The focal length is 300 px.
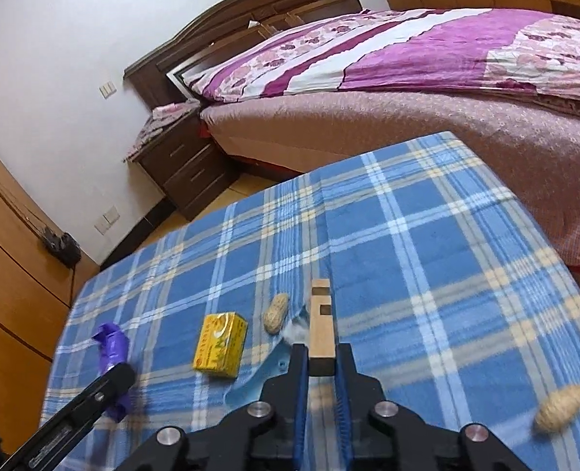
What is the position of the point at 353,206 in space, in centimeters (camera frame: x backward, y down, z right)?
(-23.5, -2.4, 5.1)

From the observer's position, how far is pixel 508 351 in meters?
0.11

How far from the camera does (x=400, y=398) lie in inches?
4.71

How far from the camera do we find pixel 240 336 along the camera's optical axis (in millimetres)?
186

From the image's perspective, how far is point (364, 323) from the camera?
159 millimetres

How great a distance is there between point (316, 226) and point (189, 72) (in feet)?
6.03

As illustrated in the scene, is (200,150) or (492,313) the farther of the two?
(200,150)

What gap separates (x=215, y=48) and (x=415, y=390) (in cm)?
209.3

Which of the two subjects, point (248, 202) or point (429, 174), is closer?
point (429, 174)

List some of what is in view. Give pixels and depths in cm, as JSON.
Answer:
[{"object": "peanut", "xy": [275, 313], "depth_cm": 18.7}, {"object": "yellow box", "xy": [220, 345], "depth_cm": 17.4}, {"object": "notched wooden block", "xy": [320, 326], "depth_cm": 12.6}]

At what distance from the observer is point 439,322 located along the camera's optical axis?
139 millimetres

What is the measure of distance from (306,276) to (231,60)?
1837 millimetres

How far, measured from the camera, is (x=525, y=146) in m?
0.38

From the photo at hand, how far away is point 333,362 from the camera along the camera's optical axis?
10.5cm

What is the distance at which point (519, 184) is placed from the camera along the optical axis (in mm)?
432

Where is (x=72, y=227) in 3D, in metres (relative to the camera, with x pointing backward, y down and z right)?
(-1.530, -0.111, -1.397)

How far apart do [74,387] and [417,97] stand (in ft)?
2.59
